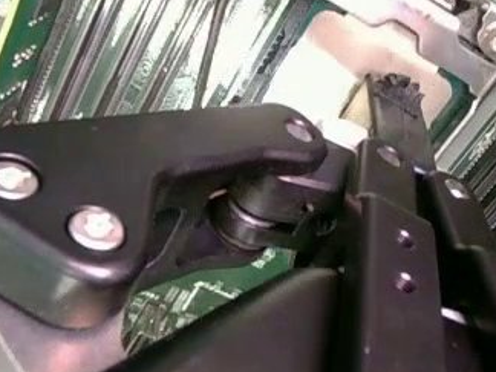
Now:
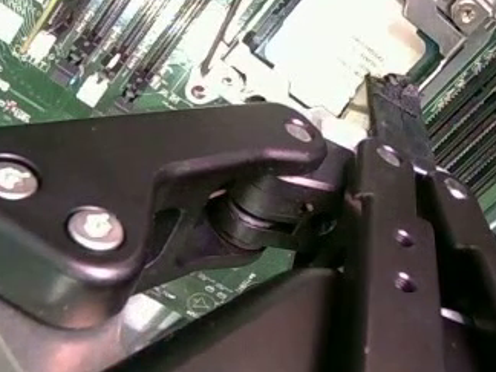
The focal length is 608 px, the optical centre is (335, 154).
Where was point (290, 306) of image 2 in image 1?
on the gripper
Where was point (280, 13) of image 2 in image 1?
[266, 71]
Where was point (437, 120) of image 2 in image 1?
[478, 168]
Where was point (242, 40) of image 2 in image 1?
hidden
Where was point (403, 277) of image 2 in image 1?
on the gripper
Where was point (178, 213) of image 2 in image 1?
on the gripper
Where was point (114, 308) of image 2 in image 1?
on the gripper
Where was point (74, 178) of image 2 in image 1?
on the gripper
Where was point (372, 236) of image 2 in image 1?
on the gripper
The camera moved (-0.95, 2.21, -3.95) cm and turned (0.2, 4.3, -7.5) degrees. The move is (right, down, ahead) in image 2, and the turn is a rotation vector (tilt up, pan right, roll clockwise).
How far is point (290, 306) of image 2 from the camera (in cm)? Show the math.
Match in image 1: it moves with the camera, so can't triangulate
Depth ≈ 8.0 cm
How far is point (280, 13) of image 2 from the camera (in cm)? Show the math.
Match in image 1: (266, 71)
Lens distortion: small
Corrected for the turn = (266, 71) rotated by (-0.2, -4.3, 7.5) degrees = (231, 61)
Parallax in x = 231 - 280 = -49 px
Pixels from centre = 231 - 335 = -104 px
Depth = (focal length * move right - pixels from centre * move ahead) / parallax = (608 * (-0.95) - (-104) * (-3.95)) / (-49) = (-577.6 - 410.8) / (-49) = -988.4 / (-49) = 20.2 cm
